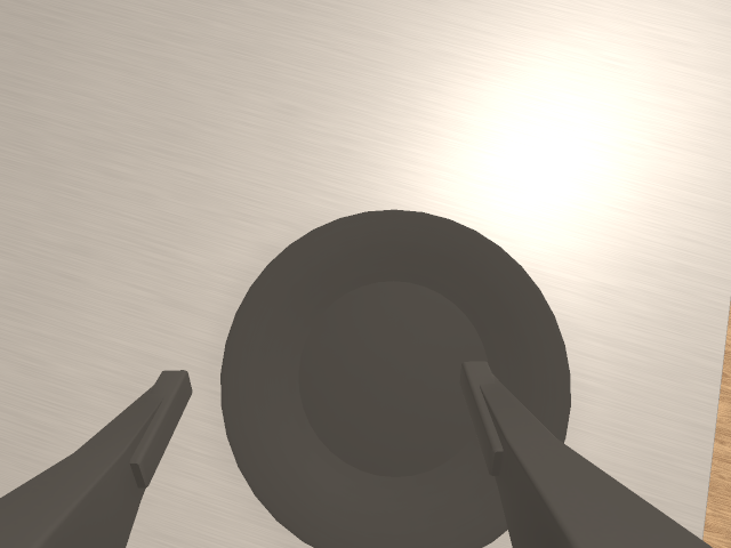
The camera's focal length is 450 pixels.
Which is nearer in depth, the spot at (561, 193) or the spot at (225, 546)? Format: JSON
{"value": "spot at (225, 546)"}
Guess how far the plate at (384, 380) is from the lens. (Unit: inches) Format: JSON
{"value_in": 13.6}
How far apart, point to point, are the spot at (225, 546) and the plate at (384, 380)? (Unit: inches) Format: JSON
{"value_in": 6.4}
Has the spot at (273, 218) got more than 10 inches of space between it and the camera? Format: JSON
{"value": true}
How much is the distance from the spot at (537, 225) to the spot at (273, 218)? (Unit: inches) Format: JSON
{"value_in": 8.7}
